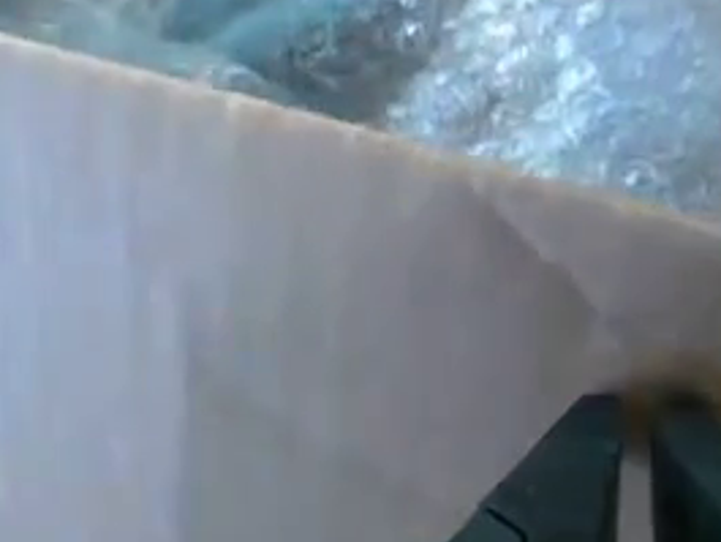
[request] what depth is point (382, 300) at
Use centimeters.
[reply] 11.2 cm or so.
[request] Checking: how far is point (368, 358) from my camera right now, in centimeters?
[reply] Approximately 11.4 cm.
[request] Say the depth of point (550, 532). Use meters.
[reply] About 0.067 m.
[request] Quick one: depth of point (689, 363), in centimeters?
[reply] I'd estimate 9.7 cm.
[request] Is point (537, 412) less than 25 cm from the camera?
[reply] yes
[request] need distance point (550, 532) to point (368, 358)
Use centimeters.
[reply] Looks like 5.0 cm.
